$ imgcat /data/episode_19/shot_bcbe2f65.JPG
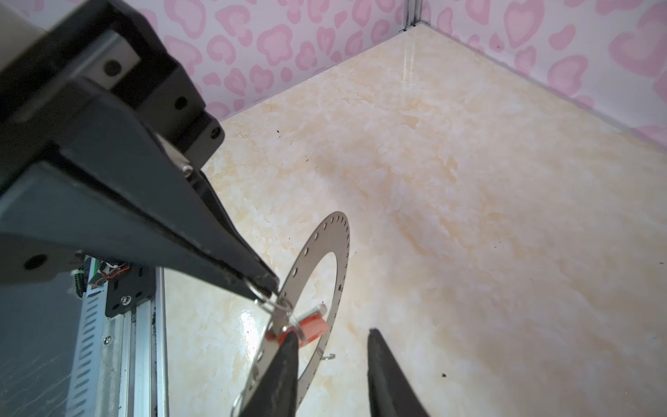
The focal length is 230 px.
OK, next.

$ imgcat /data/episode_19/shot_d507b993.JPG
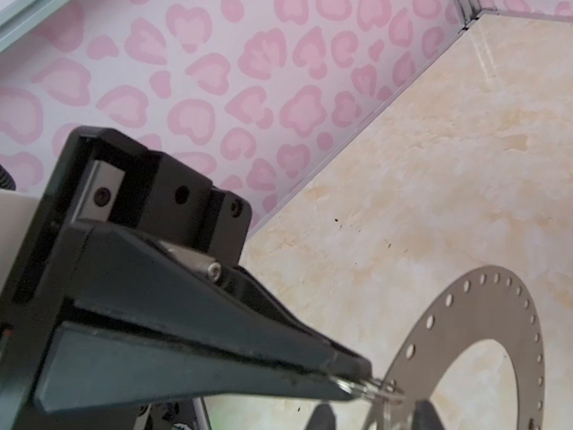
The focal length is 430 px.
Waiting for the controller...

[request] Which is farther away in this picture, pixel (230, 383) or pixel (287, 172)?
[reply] When pixel (230, 383) and pixel (287, 172) are compared by camera distance, the farther is pixel (287, 172).
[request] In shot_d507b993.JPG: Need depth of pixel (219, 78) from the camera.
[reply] Relative to the camera, pixel (219, 78) sits at a depth of 0.697 meters.
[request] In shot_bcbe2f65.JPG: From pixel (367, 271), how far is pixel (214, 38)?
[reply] The direct distance between pixel (367, 271) and pixel (214, 38) works out to 0.563 meters.
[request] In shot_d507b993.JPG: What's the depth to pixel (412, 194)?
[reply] Pixel (412, 194) has a depth from the camera of 0.545 meters.
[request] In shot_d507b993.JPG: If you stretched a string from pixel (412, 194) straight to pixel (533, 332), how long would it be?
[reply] distance from pixel (412, 194) to pixel (533, 332) is roughly 0.393 meters
